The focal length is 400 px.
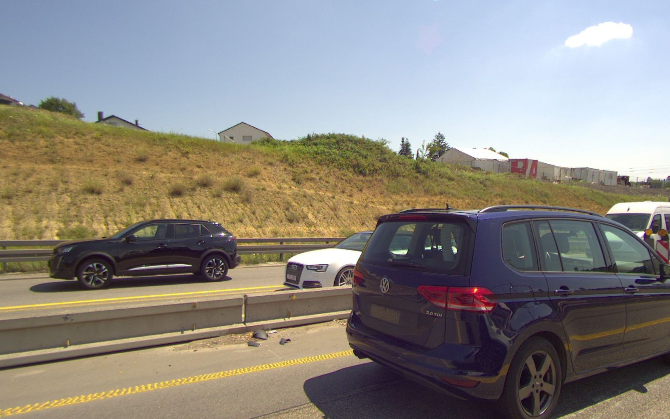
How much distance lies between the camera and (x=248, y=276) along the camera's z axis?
35.4ft

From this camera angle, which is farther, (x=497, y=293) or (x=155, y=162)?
(x=155, y=162)

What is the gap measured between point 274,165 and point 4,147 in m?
13.0

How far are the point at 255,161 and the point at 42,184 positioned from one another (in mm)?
11074

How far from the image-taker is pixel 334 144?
105ft

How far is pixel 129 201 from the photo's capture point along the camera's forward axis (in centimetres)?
1719

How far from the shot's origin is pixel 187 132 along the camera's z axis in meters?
26.2

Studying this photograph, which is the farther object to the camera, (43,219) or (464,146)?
(464,146)

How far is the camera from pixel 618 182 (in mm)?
68235

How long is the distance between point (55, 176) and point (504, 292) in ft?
64.5

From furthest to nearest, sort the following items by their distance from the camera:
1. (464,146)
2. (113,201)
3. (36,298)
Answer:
1. (464,146)
2. (113,201)
3. (36,298)

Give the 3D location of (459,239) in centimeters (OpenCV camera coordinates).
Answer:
(84, 20, 272)

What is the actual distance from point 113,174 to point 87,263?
11.6 metres

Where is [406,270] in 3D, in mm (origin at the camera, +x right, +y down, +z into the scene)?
(439, 362, 2449)

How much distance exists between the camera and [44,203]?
52.3ft

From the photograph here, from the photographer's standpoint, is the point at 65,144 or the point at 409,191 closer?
the point at 65,144

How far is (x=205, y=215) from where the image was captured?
1862 cm

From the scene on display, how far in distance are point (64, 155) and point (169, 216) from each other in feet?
19.8

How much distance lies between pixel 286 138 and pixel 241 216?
50.4ft

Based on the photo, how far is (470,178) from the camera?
34740mm

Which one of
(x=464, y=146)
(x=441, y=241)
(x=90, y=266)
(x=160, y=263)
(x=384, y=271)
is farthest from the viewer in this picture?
(x=464, y=146)

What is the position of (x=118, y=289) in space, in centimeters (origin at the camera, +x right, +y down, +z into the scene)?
(-459, 163, 861)

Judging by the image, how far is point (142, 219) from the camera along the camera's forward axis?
56.2ft
